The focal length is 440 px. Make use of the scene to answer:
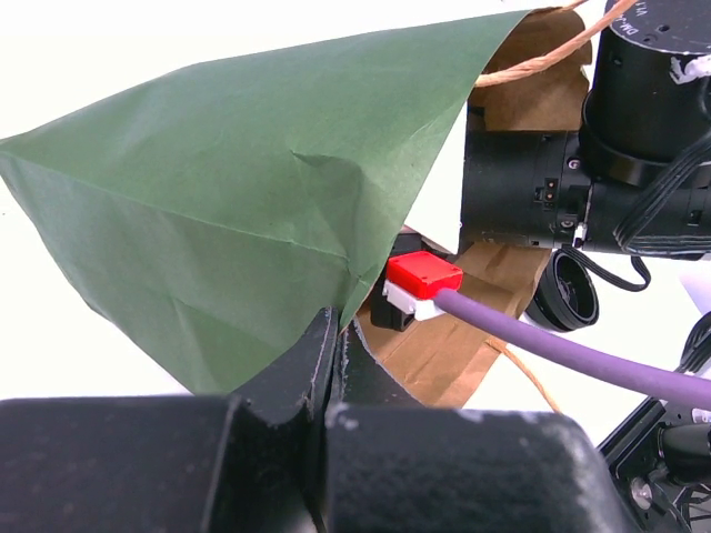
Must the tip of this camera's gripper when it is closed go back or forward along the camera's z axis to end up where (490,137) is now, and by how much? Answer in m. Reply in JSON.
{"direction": "forward", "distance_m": 0.056}

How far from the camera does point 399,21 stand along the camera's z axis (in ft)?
1.994

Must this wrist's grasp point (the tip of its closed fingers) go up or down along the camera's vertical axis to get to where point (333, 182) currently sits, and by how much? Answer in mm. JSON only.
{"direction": "up", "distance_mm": 42}

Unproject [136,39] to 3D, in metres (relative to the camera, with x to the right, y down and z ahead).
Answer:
(-0.208, -0.223, 0.414)

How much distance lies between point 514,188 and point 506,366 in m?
0.305

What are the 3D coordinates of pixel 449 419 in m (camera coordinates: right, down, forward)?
(0.007, 0.011, 0.032)

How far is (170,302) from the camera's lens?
0.186m

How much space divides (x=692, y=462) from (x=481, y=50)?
0.541 meters

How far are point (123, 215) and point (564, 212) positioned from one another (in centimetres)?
18.9

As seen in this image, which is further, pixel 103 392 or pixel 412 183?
pixel 103 392

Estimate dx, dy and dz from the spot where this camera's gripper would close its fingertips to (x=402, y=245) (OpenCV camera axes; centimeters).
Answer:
(2.2, -2.6, 0.2)

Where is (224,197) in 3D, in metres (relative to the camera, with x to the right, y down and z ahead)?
(-0.042, -0.025, 0.144)

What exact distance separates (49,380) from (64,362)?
1.4 centimetres

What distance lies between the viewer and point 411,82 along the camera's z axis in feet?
0.424

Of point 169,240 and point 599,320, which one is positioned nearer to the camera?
point 169,240

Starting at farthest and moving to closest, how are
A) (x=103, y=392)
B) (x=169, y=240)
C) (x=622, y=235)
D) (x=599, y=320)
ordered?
(x=599, y=320)
(x=103, y=392)
(x=622, y=235)
(x=169, y=240)

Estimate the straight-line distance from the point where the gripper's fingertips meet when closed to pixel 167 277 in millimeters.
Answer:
79

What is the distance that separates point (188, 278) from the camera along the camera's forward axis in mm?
169

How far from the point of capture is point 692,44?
12.6 centimetres

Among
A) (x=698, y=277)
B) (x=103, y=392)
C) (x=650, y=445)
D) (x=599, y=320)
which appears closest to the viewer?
(x=103, y=392)

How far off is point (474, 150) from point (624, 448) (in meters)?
0.443

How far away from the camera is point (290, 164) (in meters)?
0.132

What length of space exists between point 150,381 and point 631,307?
589 millimetres

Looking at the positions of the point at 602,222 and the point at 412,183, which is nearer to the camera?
the point at 412,183

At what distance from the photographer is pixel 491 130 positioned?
0.210 meters

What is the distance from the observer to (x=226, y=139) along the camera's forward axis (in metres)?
0.152

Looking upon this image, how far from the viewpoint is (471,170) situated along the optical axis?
20.5 centimetres
